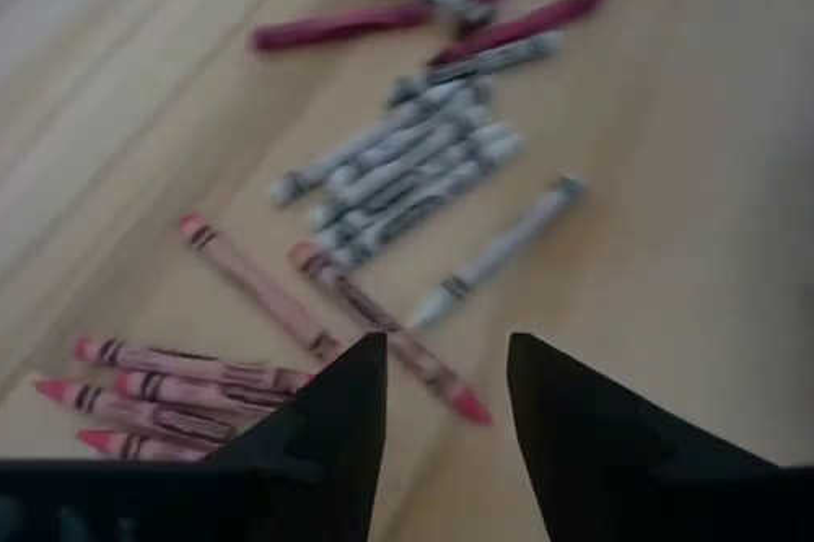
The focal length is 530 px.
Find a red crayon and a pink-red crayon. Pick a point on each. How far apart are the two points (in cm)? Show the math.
Red crayon: at (326, 28), depth ~ 22.8 cm
Pink-red crayon: at (311, 262), depth ~ 19.4 cm
Gap in the image plane ~ 10.2 cm
Depth gap = 22.8 - 19.4 = 3.4 cm
Distance = sqrt(gap in the image plane**2 + depth gap**2) = sqrt(10.2**2 + 3.4**2) = 10.8 cm
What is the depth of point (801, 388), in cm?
18.9
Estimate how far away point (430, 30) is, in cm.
23.6
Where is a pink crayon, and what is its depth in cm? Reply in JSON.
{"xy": [124, 445], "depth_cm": 17.3}
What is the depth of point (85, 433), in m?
0.174
